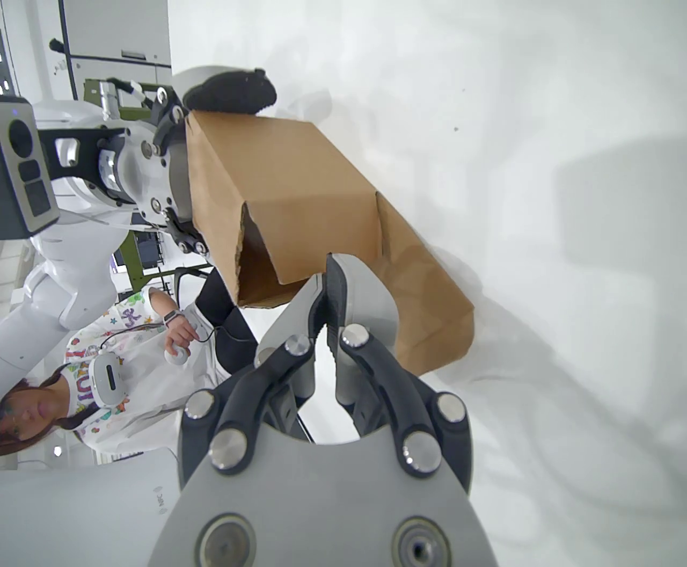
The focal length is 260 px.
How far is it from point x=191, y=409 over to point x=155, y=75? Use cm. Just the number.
169.2
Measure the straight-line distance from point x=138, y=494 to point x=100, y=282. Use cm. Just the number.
32.7
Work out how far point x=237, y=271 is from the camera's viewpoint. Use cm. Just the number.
14.3
